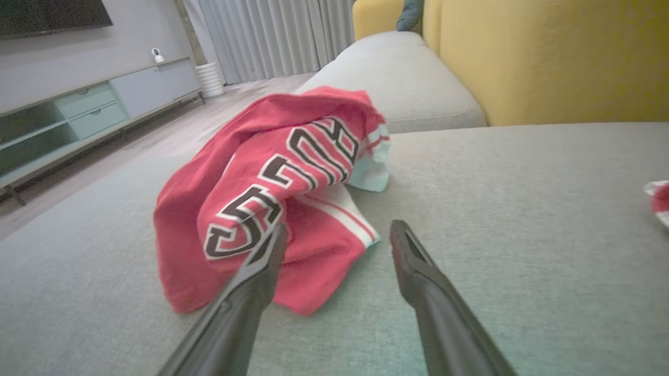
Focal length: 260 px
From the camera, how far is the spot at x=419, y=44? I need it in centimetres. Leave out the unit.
138.2
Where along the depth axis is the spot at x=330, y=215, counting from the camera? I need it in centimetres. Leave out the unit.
19.2
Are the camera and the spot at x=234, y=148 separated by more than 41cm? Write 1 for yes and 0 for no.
0
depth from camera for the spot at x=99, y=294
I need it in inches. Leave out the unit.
8.4
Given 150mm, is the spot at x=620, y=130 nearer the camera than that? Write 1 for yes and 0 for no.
0
